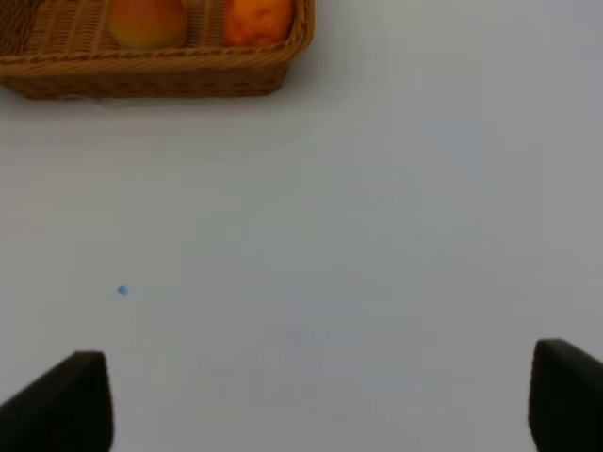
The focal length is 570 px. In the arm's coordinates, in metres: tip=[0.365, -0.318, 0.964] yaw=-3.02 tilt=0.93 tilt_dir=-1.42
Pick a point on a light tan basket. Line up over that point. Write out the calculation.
Light tan basket: at (140, 79)
Spot straight below the gripper: below the image
Error right in the image ~ -0.137 m
Error up in the image ~ 0.302 m
Image right, in the arm's axes = (cos(yaw), sin(yaw)) = (cos(-3.02), sin(-3.02)) = (-0.993, -0.121)
Image up, in the arm's axes = (-sin(yaw), cos(yaw)) = (0.121, -0.993)
Move = error right * image right + error up * image up = -0.137 * (-0.993, -0.121) + 0.302 * (0.121, -0.993) = (0.173, -0.283) m
New position = tip + move = (0.365, -0.318) + (0.173, -0.283) = (0.538, -0.601) m
Length of the move = sqrt(0.173**2 + (-0.283)**2) = 0.332 m
Lined up before the move (within 0.02 m)? 0.332 >= 0.02, so no
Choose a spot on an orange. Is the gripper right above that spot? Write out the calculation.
Orange: at (255, 19)
Spot straight below the gripper: below the image
Error right in the image ~ -0.043 m
Error up in the image ~ 0.332 m
Image right, in the arm's axes = (cos(yaw), sin(yaw)) = (cos(-3.02), sin(-3.02)) = (-0.993, -0.121)
Image up, in the arm's axes = (-sin(yaw), cos(yaw)) = (0.121, -0.993)
Move = error right * image right + error up * image up = -0.043 * (-0.993, -0.121) + 0.332 * (0.121, -0.993) = (0.083, -0.324) m
New position = tip + move = (0.365, -0.318) + (0.083, -0.324) = (0.448, -0.642) m
Length of the move = sqrt(0.083**2 + (-0.324)**2) = 0.334 m
Lined up (within 0.02 m)? 0.334 >= 0.02, so no
